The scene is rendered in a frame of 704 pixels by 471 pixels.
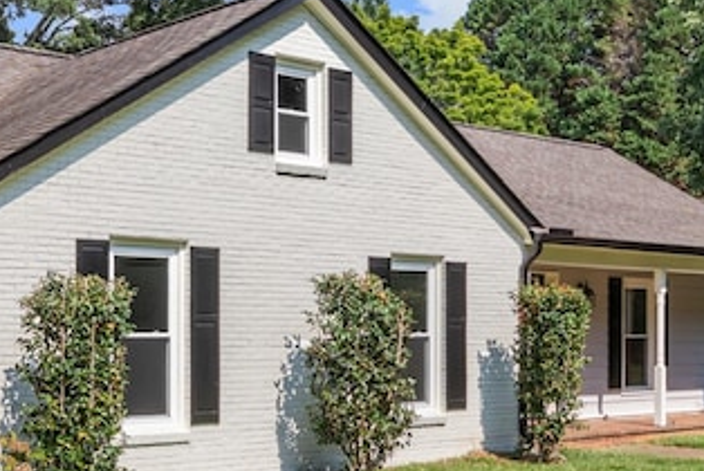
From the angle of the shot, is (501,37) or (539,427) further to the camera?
(501,37)

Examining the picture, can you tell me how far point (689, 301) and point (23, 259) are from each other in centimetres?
1310

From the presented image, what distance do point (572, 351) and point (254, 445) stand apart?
4.04 metres

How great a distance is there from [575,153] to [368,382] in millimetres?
11009

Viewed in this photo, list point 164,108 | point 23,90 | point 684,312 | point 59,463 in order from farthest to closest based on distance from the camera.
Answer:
point 684,312, point 23,90, point 164,108, point 59,463

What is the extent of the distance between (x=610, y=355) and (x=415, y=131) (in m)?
6.81

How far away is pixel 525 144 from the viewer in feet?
65.1

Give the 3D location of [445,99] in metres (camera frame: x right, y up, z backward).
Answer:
(3.06, 4.51, -37.13)

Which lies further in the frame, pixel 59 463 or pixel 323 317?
pixel 323 317

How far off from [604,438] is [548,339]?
312cm

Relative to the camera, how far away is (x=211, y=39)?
36.3 ft

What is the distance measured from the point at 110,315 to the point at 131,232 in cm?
144

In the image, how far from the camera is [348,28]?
12.3m

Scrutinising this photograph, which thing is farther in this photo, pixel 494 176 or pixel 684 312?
pixel 684 312

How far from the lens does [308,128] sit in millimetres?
12184

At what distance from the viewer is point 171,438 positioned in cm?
1043

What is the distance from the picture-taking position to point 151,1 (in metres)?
30.5

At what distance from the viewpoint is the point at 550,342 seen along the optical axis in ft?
42.1

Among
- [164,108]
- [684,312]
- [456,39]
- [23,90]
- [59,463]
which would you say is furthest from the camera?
[456,39]

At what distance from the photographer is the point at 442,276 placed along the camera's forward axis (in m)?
13.1

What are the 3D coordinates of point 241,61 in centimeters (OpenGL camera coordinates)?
(-117, 183, -1152)

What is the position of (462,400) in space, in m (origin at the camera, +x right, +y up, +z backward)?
(1.31, -1.97, -13.18)

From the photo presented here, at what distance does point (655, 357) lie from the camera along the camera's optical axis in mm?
17756
